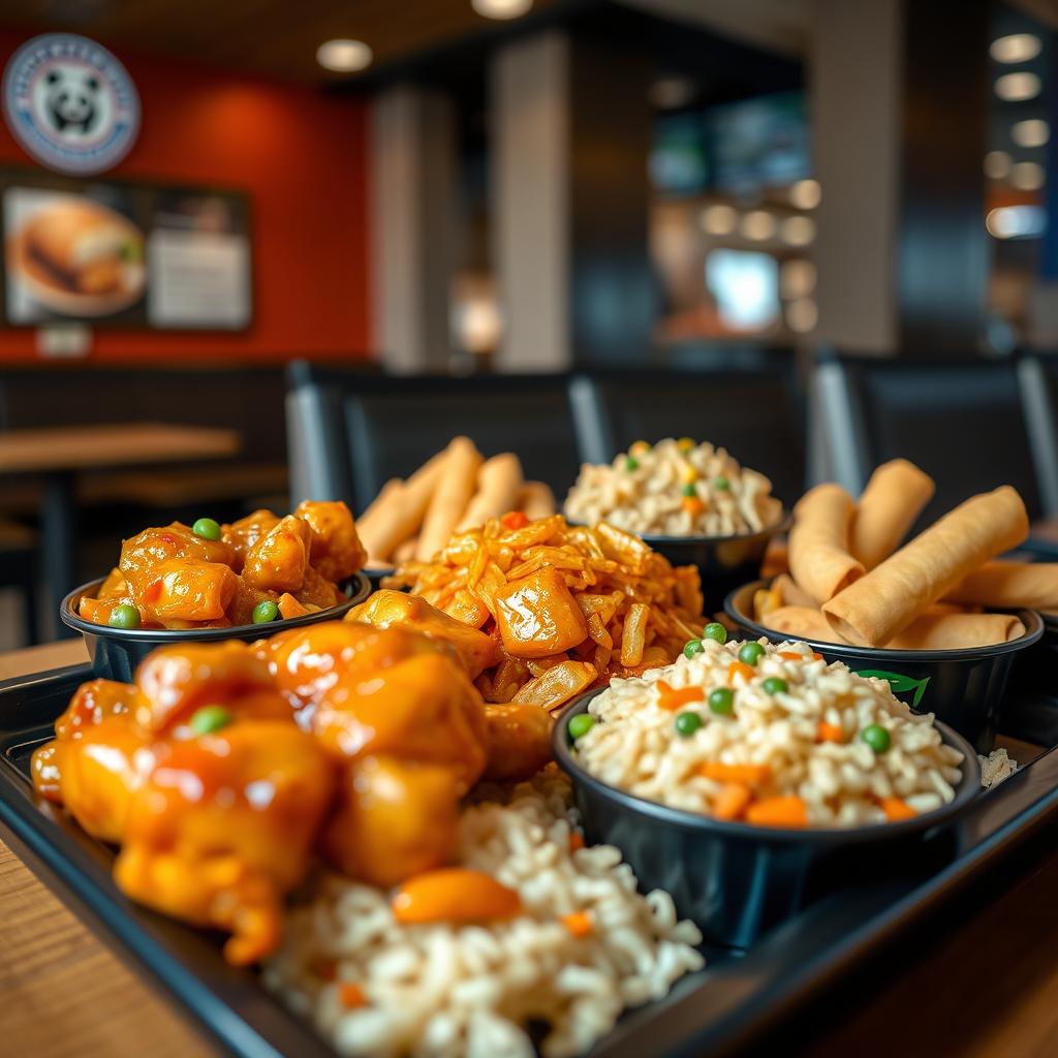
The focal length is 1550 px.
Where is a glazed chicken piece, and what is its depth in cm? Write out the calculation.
Location: (226, 829)
Edges: (180, 918), (283, 722)
Apparent span = sqrt((283 - 180)^2 + (918 - 722)^2) = 221 px
Real span ≈ 5.6 cm
Distance = focal length * real span / apparent span = 1550 * 5.6 / 221 = 39.3 cm
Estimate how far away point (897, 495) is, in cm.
72.6
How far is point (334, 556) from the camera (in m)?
0.637
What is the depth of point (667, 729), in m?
0.468
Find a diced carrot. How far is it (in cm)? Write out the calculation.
Location: (736, 773)
Edges: (698, 770), (770, 776)
Apparent span = sqrt((770 - 698)^2 + (776 - 770)^2) = 72 px
Real span ≈ 2.1 cm
Distance = focal length * real span / apparent span = 1550 * 2.1 / 72 = 45.2 cm
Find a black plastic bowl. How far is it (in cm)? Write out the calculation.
Location: (742, 852)
Edges: (586, 837), (952, 821)
Apparent span = sqrt((952 - 586)^2 + (837 - 821)^2) = 366 px
Real span ≈ 10.4 cm
Distance = focal length * real span / apparent span = 1550 * 10.4 / 366 = 44.0 cm
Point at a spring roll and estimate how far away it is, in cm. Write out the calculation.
Location: (927, 567)
Edges: (838, 632), (1020, 499)
Apparent span = sqrt((1020 - 838)^2 + (632 - 499)^2) = 225 px
Real span ≈ 8.9 cm
Distance = focal length * real span / apparent span = 1550 * 8.9 / 225 = 61.3 cm
